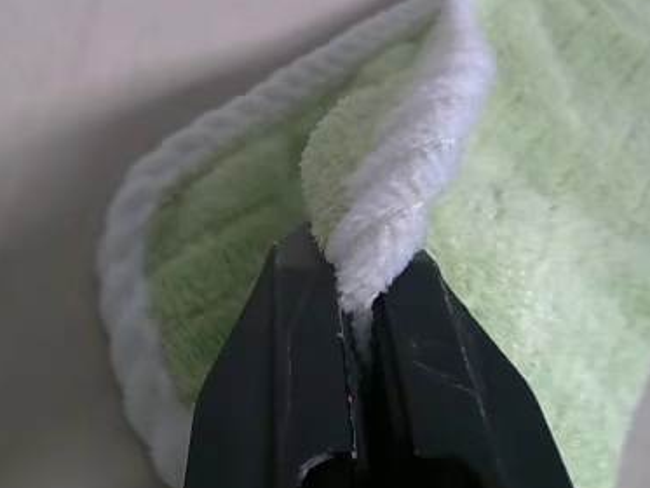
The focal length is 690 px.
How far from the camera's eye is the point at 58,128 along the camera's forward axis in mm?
120

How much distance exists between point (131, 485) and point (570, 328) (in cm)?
8.4

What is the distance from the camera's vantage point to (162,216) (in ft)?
0.392

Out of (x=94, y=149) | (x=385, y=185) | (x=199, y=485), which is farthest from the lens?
(x=94, y=149)

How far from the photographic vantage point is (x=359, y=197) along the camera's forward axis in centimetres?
8.2

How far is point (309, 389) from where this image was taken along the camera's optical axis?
0.065 metres

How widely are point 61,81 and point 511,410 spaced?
101mm

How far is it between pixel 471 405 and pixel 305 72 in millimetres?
106

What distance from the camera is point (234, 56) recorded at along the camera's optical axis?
5.87 inches

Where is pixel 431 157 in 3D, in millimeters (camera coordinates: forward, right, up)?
(86, 13, 11)

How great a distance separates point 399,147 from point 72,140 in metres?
0.064

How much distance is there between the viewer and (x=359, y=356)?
0.072 metres

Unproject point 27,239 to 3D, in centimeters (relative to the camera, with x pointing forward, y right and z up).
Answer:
(10.9, -4.8, 0.1)

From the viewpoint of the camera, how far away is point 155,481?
0.104m

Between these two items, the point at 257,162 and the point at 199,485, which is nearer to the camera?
the point at 199,485

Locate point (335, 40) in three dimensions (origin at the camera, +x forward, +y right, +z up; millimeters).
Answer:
(167, 3, 50)

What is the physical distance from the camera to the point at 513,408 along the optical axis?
66 mm

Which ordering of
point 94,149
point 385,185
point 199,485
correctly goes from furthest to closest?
point 94,149
point 385,185
point 199,485

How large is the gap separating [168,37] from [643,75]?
133mm

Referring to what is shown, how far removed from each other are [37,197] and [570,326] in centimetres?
10.0

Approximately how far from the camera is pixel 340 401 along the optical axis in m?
0.064

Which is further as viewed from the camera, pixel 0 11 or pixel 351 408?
pixel 0 11
